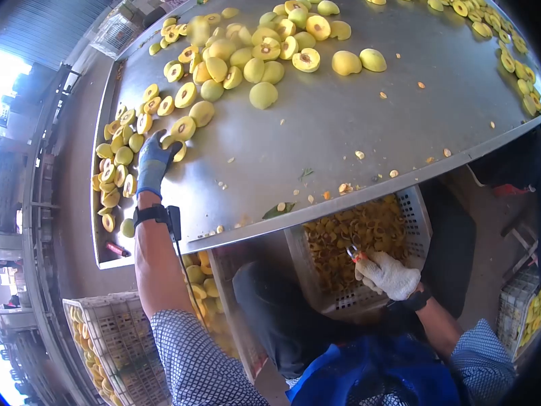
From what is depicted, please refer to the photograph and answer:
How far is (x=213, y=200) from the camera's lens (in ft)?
1.394

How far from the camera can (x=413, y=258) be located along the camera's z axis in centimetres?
52.0

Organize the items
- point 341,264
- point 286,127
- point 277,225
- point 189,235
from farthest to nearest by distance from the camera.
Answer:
point 341,264 → point 189,235 → point 286,127 → point 277,225

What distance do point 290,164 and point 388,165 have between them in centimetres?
18.7

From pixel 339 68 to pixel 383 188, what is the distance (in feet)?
0.903

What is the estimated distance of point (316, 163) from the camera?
1.205 feet

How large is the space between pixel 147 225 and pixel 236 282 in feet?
0.702

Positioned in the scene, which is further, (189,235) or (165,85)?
(165,85)

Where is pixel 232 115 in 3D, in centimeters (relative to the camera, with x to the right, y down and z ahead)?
(-8.4, -20.2, 44.2)

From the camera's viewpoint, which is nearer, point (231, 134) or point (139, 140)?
point (231, 134)

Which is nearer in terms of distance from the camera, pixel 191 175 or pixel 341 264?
pixel 191 175

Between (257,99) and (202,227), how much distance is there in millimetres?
303

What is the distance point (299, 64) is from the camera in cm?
37.4

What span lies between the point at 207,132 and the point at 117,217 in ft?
1.411

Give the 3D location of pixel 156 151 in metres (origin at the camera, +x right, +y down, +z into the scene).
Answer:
(-0.226, -0.104, 0.361)

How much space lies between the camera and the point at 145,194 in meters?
0.310

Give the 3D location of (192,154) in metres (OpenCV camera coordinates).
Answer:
(-0.185, -0.118, 0.464)

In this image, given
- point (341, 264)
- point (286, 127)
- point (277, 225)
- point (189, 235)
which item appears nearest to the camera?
point (277, 225)

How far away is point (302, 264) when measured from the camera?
1.657ft

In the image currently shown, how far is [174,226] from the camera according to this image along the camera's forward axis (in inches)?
14.00

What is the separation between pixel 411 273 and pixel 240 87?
551 mm

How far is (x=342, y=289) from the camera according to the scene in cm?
62.4

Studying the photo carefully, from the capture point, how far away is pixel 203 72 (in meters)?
0.430
